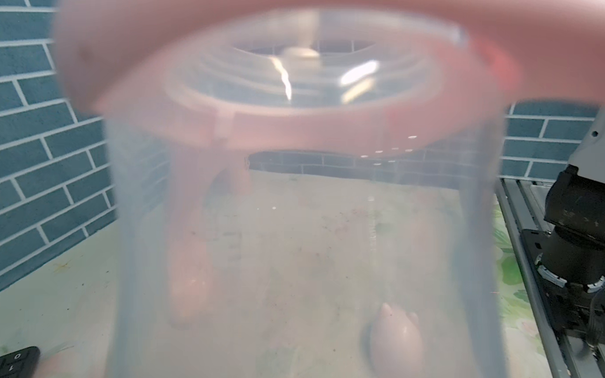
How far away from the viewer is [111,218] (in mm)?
619

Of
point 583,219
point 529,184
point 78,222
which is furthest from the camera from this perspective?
point 529,184

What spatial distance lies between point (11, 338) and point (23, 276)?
0.17 metres

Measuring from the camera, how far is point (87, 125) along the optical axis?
1.845ft

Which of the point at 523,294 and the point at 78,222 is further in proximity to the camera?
the point at 78,222

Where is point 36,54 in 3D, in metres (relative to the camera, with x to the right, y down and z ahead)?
(-0.417, -0.197, 0.483)

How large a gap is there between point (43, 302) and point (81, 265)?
0.239 ft

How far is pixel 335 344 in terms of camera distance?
0.30 m

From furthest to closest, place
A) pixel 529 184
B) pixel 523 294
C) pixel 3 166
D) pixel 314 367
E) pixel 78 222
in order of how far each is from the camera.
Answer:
pixel 529 184 → pixel 78 222 → pixel 3 166 → pixel 523 294 → pixel 314 367

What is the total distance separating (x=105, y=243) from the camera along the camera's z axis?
51.8 cm

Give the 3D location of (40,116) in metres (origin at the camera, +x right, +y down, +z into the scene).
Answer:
(-0.426, -0.110, 0.493)

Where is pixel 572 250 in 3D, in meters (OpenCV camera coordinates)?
(0.331, 0.071, 0.358)

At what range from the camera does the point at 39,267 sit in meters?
0.50

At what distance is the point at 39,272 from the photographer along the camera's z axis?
46.0cm

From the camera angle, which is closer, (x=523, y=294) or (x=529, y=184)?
(x=523, y=294)

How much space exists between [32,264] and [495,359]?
68.7cm

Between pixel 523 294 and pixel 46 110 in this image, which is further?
pixel 46 110

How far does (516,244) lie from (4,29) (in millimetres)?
823

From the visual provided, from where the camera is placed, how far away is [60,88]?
0.52 metres

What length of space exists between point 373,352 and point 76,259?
1.594ft

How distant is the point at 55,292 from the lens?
420mm

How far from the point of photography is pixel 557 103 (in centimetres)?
58.0

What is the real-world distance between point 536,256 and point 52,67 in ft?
2.65
